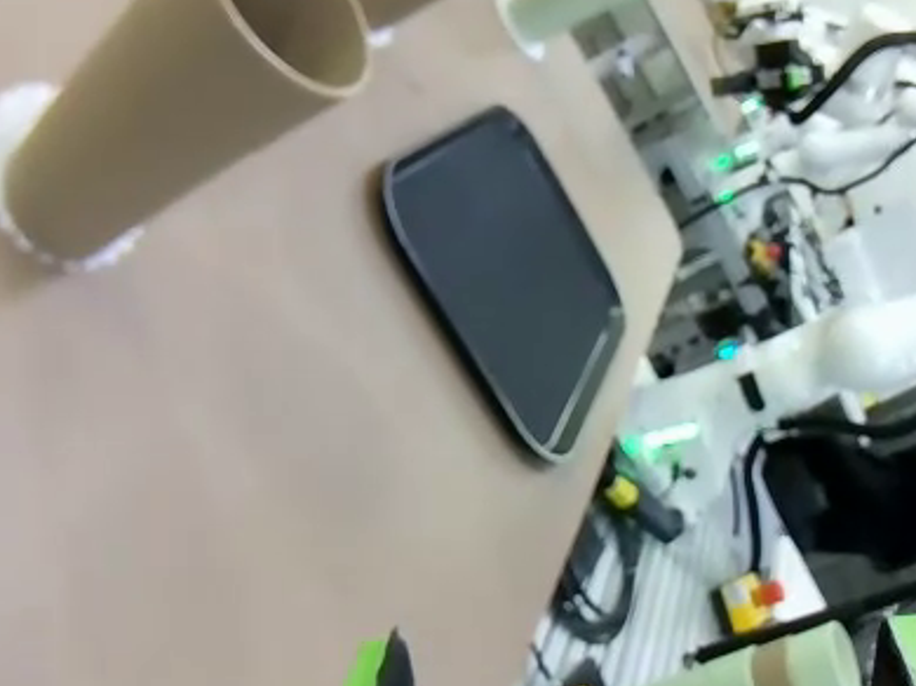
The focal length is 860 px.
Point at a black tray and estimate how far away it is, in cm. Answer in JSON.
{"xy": [506, 268], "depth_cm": 72.1}
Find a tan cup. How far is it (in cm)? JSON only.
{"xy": [245, 36], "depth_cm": 24.7}
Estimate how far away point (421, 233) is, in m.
0.618
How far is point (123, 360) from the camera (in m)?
0.346
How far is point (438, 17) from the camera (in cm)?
80.0
